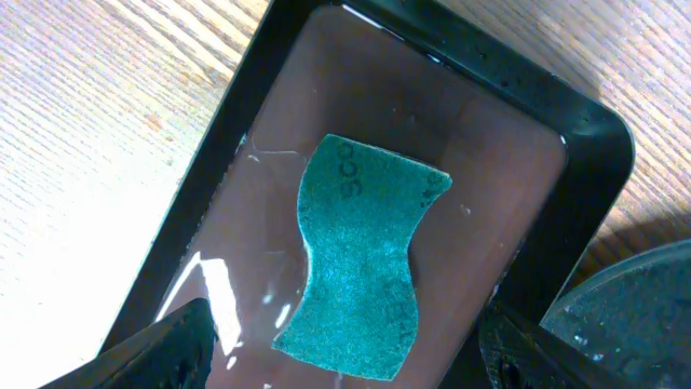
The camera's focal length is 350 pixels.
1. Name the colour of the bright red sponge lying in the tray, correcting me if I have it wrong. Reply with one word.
Green
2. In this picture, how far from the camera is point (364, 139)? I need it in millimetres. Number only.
199
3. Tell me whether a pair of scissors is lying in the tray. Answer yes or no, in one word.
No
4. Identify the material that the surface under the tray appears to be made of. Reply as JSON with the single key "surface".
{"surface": "wood"}
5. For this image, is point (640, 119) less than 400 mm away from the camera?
yes
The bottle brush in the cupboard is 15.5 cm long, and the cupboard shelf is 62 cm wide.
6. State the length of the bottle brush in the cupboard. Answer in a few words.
15.5 cm long
